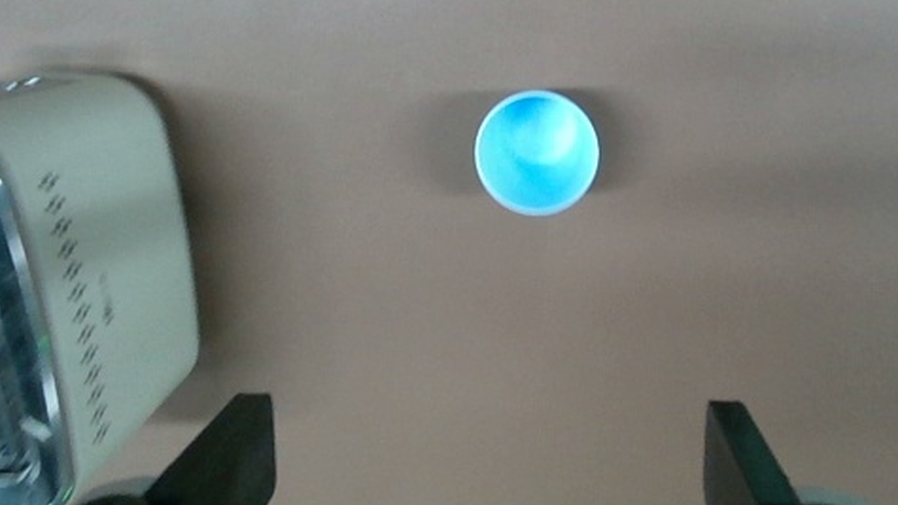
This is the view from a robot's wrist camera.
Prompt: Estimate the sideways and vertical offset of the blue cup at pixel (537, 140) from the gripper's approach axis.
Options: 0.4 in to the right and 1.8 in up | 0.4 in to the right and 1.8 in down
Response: 0.4 in to the right and 1.8 in up

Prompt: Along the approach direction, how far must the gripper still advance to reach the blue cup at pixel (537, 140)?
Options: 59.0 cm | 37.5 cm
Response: 37.5 cm

